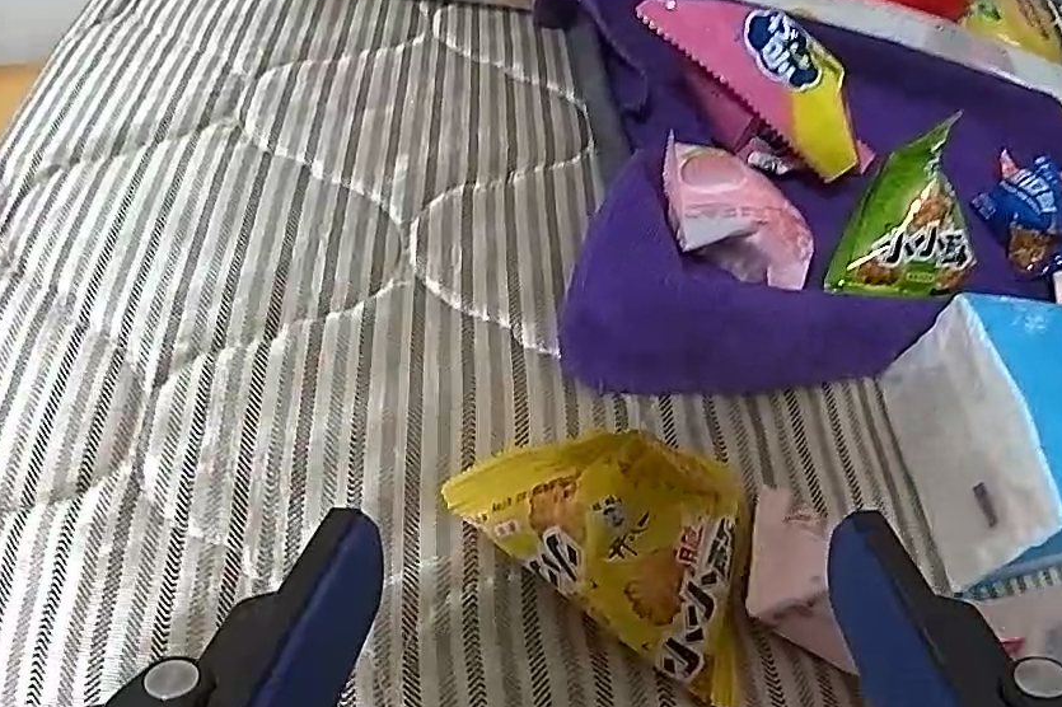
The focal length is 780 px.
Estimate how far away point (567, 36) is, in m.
0.371
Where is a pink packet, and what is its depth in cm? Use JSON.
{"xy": [734, 214], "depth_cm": 26.7}
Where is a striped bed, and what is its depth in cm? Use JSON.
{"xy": [174, 354], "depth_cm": 20.9}
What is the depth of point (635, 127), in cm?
31.8
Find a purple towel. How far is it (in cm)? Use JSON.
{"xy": [721, 315], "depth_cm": 23.5}
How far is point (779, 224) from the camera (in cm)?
27.2
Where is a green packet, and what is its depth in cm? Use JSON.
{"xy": [912, 226], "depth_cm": 28.5}
